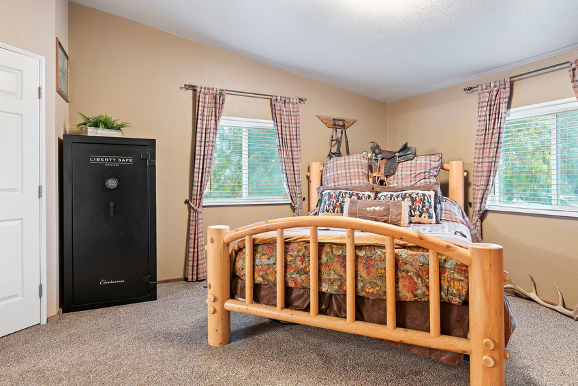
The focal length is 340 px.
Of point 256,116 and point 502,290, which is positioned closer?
point 502,290

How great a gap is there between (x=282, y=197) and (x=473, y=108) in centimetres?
227

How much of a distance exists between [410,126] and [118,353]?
387 centimetres

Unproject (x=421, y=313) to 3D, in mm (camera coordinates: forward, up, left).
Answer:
(1674, -586, -647)

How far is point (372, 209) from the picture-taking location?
287 centimetres

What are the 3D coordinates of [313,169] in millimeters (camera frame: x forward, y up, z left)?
(4103, 281, -299)

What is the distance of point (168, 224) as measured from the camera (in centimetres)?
356

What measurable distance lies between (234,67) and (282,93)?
0.62 metres

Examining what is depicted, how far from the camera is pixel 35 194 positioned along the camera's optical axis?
97.2 inches

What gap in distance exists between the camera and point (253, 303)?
6.82ft

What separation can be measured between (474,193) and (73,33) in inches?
162

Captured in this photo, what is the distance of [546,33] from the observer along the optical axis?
2545mm

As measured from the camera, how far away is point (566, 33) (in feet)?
8.33

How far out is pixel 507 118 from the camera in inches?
129

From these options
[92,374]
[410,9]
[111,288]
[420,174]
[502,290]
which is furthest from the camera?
[420,174]

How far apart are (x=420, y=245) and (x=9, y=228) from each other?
2600 mm

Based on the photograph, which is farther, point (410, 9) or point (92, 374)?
point (410, 9)

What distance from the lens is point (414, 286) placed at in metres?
1.67

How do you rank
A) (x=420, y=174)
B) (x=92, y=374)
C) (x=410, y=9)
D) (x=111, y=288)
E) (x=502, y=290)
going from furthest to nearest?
(x=420, y=174) → (x=111, y=288) → (x=410, y=9) → (x=92, y=374) → (x=502, y=290)

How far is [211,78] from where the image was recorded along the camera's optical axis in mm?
3728

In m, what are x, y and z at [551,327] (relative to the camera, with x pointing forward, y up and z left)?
(2.46, -0.96, -1.88)

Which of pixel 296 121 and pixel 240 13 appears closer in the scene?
pixel 240 13

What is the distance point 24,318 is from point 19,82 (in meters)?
1.63
